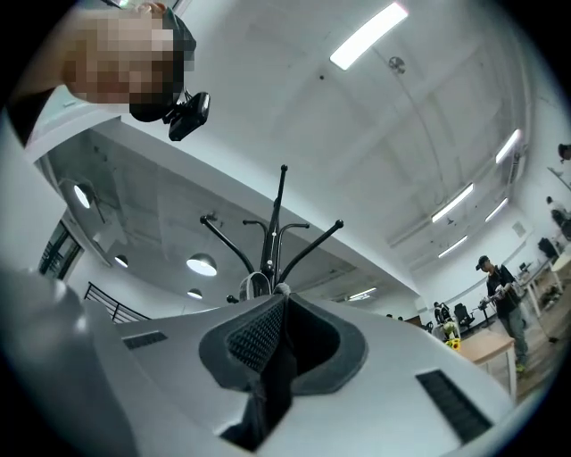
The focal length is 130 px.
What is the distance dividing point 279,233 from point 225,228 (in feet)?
9.170

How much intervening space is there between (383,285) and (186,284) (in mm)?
7639

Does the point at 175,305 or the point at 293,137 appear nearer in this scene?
the point at 293,137

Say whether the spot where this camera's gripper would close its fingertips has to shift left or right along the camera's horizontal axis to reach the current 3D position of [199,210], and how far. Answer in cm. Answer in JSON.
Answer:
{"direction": "left", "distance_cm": 176.0}

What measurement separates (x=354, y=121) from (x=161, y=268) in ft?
21.968

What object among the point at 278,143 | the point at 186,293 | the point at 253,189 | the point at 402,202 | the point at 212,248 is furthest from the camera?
the point at 186,293

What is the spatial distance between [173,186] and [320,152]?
8.893ft

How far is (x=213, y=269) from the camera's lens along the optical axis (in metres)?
1.922

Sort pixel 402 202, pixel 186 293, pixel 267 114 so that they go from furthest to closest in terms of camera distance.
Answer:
pixel 186 293 → pixel 402 202 → pixel 267 114

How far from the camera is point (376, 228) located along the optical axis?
2888 millimetres

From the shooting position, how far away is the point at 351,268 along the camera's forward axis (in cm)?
381.2

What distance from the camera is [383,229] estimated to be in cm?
293.7

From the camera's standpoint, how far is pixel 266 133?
172.4cm

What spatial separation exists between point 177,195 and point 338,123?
310.8 cm

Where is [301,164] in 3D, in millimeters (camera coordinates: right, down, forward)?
(263, -1034, 2071)

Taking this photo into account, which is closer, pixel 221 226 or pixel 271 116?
pixel 271 116

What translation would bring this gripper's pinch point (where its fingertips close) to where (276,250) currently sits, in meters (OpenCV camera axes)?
(-0.017, 0.008, 0.258)

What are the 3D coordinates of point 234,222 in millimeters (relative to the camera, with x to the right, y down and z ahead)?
(-1078, -113, 2755)

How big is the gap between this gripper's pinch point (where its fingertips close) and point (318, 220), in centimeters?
127.4

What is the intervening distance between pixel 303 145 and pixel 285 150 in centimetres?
29.7

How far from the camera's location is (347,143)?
1.794 m

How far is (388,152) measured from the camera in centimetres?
179.3

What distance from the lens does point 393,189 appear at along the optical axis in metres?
2.232

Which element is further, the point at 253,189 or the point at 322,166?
the point at 322,166

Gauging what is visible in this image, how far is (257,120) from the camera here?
5.220ft

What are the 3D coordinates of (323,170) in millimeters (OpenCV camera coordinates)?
(646, -961, 2121)

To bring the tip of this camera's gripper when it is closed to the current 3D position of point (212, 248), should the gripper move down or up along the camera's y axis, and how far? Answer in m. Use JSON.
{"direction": "down", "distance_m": 0.504}
